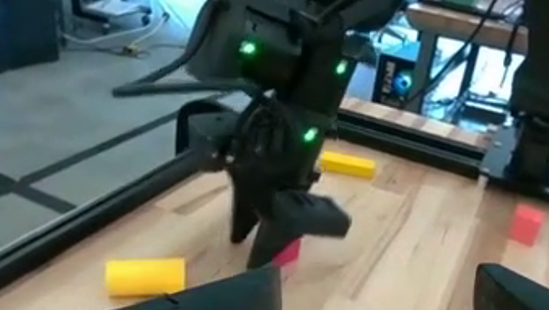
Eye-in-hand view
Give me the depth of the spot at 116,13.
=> 411.3 cm
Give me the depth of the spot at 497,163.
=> 69.8 cm
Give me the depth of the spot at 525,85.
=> 63.0 cm
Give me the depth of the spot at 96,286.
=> 45.2 cm
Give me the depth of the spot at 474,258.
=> 53.3 cm
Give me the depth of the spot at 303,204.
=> 41.1 cm
